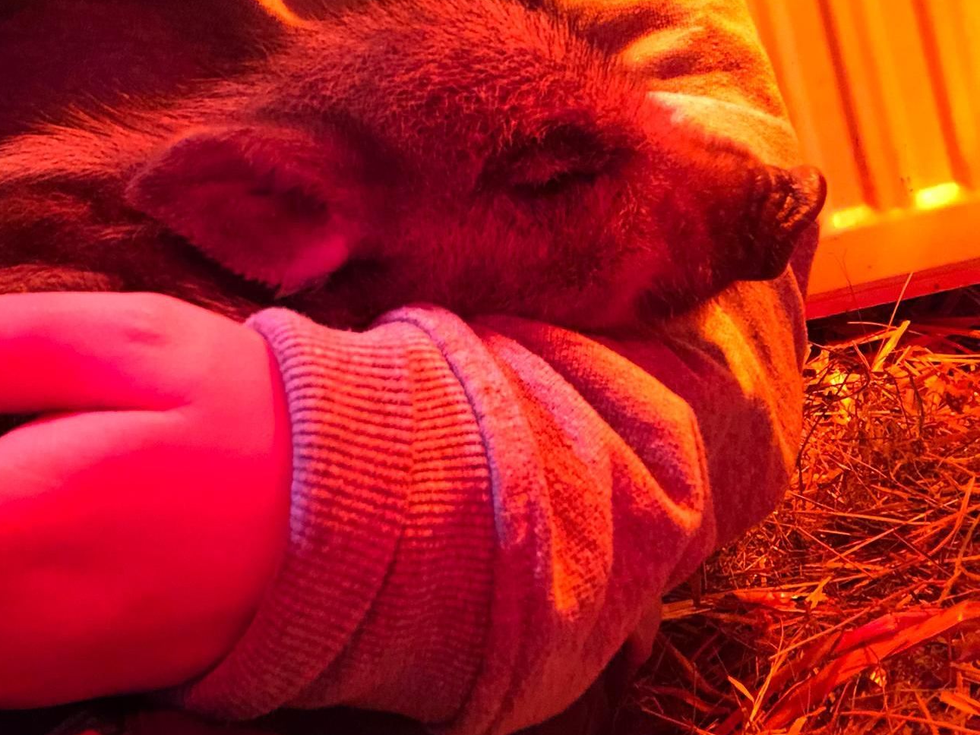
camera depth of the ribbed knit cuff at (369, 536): 263 mm
